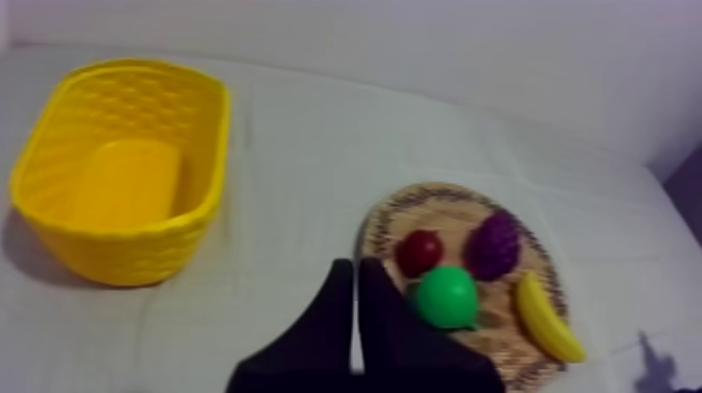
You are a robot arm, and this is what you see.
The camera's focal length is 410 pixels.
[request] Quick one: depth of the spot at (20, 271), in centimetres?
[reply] 29.7 centimetres
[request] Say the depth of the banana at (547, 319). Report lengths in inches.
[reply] 17.9 inches
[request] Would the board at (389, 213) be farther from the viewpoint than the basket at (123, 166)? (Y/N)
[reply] Y
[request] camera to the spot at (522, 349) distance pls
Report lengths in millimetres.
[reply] 455 millimetres
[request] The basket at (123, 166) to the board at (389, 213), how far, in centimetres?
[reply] 32.7 centimetres
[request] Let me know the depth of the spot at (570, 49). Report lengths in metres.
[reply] 0.703 metres
